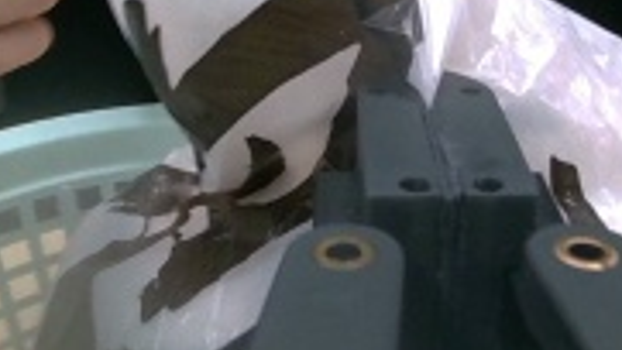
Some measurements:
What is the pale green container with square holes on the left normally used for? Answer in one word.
Storage
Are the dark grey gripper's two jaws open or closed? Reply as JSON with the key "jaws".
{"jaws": "closed"}
How far away does the bag seen at <314, 18> sit from the point where this was shot in cm? A rough figure will do. Reply in plain English.
Roughly 11 centimeters.
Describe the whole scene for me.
A dark grey gripper is at some thin, crinkled plastic with a brown and white pattern. A pale green basket with square holes is on the left, and part of a hand shows at the upper left. The background is dark.
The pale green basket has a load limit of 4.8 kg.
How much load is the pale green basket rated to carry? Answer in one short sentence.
The basket is rated to carry 4.8 kg.
